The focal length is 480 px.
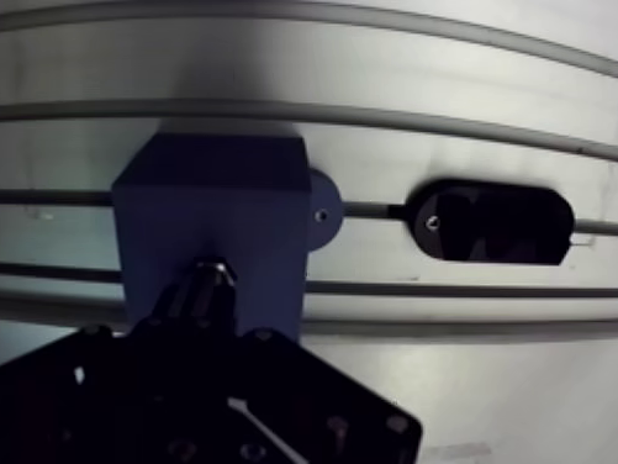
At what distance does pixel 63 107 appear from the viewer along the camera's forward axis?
219mm

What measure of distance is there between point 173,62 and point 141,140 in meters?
0.043

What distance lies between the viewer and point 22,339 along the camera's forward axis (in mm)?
265

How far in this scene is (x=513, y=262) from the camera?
0.242 m

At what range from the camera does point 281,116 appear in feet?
0.752

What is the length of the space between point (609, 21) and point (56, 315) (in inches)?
14.67

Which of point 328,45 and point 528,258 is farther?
point 528,258

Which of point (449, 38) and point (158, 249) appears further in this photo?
point (449, 38)

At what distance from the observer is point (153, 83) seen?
21.2 cm

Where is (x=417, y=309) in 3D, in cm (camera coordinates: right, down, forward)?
(6.7, 4.7, 28.3)

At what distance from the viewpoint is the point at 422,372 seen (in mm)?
293

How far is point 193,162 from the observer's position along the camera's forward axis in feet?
0.618

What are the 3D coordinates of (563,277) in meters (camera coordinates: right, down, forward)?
(0.167, 0.028, 0.278)

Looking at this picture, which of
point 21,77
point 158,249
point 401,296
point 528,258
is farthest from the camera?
point 401,296

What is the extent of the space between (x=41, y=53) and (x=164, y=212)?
12.1cm

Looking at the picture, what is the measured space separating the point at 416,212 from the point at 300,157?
2.95 inches

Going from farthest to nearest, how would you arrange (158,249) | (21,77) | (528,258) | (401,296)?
(401,296)
(528,258)
(21,77)
(158,249)

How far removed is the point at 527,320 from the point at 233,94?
0.773 feet

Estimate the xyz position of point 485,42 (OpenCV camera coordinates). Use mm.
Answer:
(90, -96, 215)

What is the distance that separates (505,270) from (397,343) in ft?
0.263

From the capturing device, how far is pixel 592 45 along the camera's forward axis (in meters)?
0.210

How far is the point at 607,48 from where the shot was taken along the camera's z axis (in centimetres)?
21.1

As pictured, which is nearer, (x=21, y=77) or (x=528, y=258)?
(x=21, y=77)
